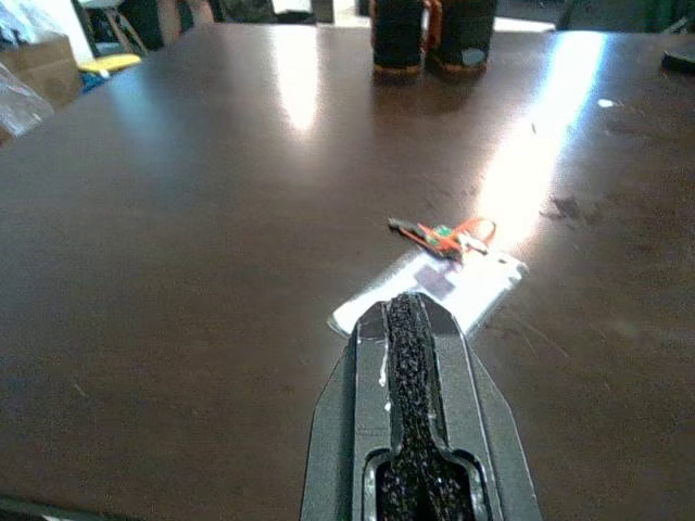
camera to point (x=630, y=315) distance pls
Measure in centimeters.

around 25 cm

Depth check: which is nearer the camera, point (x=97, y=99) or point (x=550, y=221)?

point (x=550, y=221)

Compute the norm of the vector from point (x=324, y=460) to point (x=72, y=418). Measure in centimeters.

around 19 cm

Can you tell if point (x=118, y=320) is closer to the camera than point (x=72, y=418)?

no

